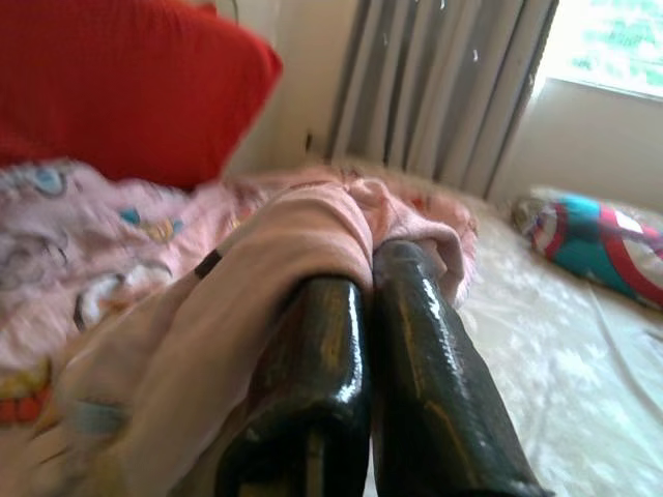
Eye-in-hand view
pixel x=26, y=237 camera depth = 24.2 inches.
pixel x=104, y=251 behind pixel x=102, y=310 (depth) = 5.5 inches.
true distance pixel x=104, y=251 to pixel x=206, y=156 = 16.1 inches.
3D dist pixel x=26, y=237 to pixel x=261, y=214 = 26.5 inches.
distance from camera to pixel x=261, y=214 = 3.9 inches.
